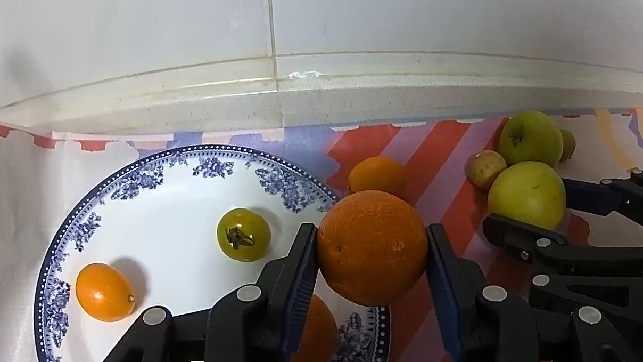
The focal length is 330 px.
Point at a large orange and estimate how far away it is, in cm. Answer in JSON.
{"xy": [372, 248], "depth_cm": 10.1}
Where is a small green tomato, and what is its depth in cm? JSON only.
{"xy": [243, 235], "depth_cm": 15.3}
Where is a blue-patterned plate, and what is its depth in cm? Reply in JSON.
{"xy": [109, 192], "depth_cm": 17.3}
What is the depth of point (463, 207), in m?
0.209
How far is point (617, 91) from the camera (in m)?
0.279
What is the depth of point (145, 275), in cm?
14.7
